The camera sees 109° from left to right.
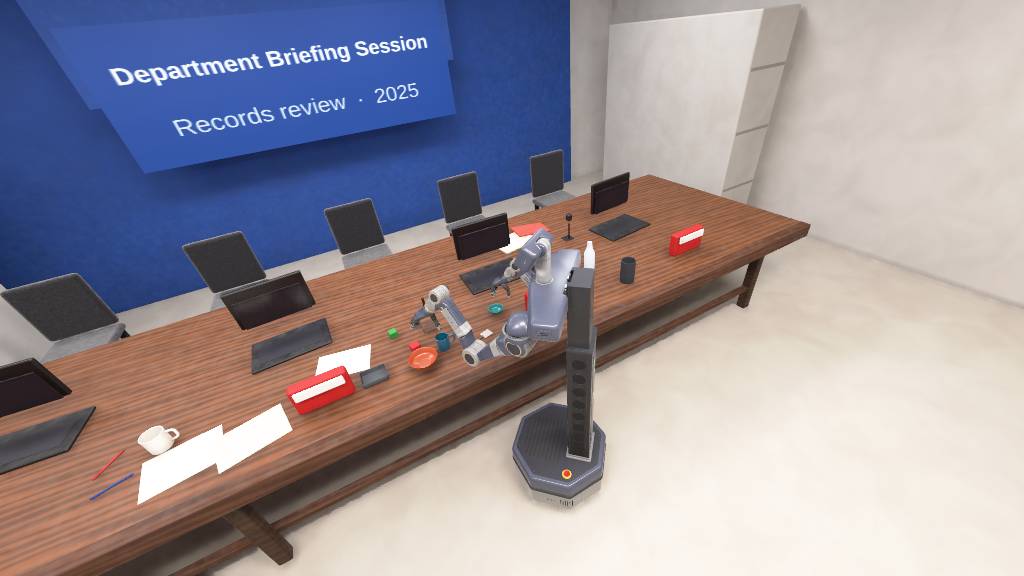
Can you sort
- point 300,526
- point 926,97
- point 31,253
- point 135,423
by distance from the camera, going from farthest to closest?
point 31,253 > point 926,97 > point 300,526 > point 135,423

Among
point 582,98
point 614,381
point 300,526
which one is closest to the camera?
point 300,526

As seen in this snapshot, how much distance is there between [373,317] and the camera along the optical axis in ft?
7.610

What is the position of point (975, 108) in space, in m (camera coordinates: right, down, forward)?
(3.434, -1.330, 2.741)

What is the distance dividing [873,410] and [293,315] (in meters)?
3.722

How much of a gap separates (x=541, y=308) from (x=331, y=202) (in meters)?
4.223

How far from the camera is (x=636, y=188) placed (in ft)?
11.970

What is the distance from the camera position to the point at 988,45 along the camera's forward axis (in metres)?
2.598

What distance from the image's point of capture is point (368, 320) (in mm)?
2299

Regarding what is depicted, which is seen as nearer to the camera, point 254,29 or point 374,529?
point 374,529

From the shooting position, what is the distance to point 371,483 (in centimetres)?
202.1

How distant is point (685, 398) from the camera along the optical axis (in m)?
2.500

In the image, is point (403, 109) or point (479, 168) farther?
point (479, 168)

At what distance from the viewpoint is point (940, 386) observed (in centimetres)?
238.8

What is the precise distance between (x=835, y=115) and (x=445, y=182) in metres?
3.768

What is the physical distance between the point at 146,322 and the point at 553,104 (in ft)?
18.457

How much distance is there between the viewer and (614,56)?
15.656ft

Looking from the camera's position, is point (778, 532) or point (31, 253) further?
point (31, 253)

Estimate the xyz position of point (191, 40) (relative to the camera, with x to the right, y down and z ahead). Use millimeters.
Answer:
(-2743, -2118, 3166)

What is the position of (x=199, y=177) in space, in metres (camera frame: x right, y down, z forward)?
(-3.304, -1.168, 3.912)

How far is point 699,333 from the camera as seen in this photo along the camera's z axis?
2.990 m

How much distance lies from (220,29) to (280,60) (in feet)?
1.496

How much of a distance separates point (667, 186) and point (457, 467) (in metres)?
3.101
